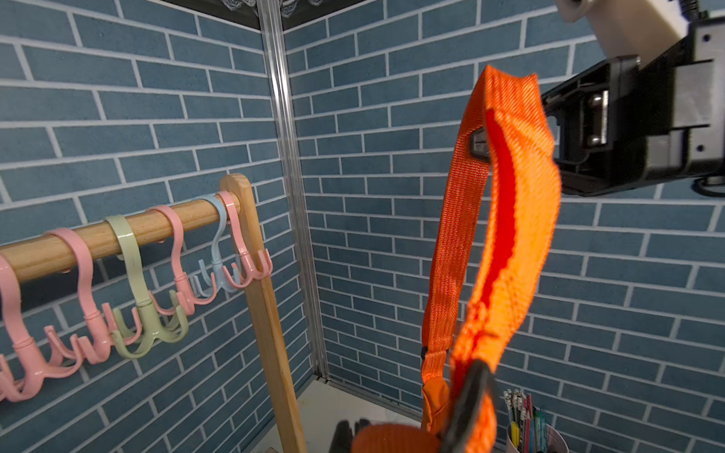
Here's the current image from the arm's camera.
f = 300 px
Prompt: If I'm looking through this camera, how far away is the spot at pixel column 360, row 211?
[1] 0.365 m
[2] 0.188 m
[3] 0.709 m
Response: 3

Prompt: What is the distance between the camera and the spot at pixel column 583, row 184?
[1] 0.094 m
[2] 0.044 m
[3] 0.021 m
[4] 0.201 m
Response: 4

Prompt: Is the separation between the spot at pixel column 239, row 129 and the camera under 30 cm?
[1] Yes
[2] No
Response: 2

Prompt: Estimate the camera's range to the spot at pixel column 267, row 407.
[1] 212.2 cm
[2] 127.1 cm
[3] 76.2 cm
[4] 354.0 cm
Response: 3

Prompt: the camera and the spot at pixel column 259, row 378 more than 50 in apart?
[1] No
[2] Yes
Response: 1

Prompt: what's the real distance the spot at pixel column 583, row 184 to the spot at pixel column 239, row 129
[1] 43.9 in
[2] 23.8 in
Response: 2

